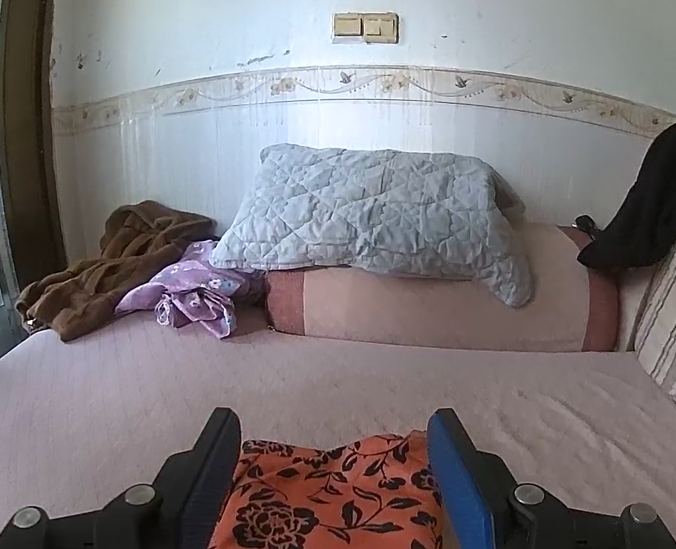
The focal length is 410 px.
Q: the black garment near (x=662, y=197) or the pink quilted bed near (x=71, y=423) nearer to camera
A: The pink quilted bed
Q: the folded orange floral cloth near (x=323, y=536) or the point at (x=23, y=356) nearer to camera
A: The folded orange floral cloth near (x=323, y=536)
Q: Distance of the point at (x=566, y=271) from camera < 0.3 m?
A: No
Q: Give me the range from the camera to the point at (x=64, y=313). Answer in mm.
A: 765 mm
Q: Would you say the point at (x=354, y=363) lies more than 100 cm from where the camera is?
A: No
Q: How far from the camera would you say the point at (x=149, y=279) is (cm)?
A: 88.2 cm
